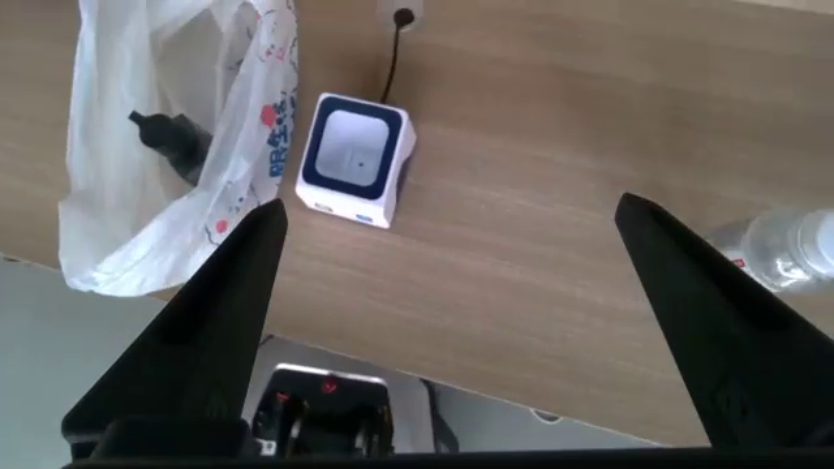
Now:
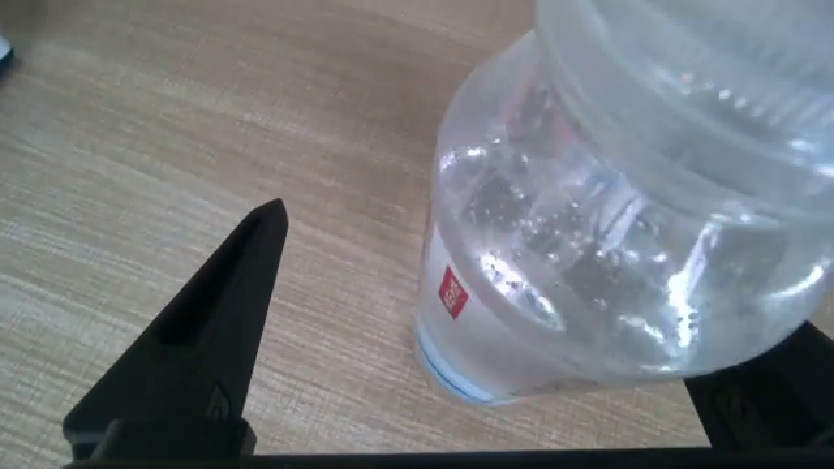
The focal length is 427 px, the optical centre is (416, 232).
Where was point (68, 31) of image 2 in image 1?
[421, 126]
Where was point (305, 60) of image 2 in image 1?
[545, 120]
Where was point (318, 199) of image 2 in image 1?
[575, 201]
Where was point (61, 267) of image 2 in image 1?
[477, 248]
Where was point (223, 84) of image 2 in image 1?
[508, 143]
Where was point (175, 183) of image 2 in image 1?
[507, 202]
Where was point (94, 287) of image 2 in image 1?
[493, 254]
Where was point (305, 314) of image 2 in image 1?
[584, 255]
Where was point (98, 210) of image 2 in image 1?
[480, 220]
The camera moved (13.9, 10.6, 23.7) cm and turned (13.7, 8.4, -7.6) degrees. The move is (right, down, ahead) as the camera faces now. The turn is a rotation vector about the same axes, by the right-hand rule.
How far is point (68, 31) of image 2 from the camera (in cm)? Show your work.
In image 1: (421, 126)
Lens distortion: small
With the camera's turn undone = (421, 126) rotated by (-13.7, -8.4, 7.6) degrees = (366, 227)
Parallax in x = 366 − 68 = 298 px
Pixels from centre = 366 − 416 = -50 px
Depth = (focal length × move right − pixels from centre × move ahead) ÷ parallax = (427 × 13.9 − (-50) × 23.7) ÷ 298 = (5935.3 − (-1185)) ÷ 298 = 7120.3 ÷ 298 = 23.9 cm
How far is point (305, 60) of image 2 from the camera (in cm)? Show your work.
In image 1: (545, 120)
Lens distortion: small
With the camera's turn undone = (545, 120) rotated by (-13.7, -8.4, 7.6) degrees = (483, 239)
Parallax in y = 239 − 60 = 179 px
Pixels from centre = 239 − 232 = 7 px
Depth = (focal length × move down − pixels from centre × move ahead) ÷ parallax = (427 × 10.6 − 7 × 23.7) ÷ 179 = (4526.2 − 165.9) ÷ 179 = 4360.3 ÷ 179 = 24.4 cm
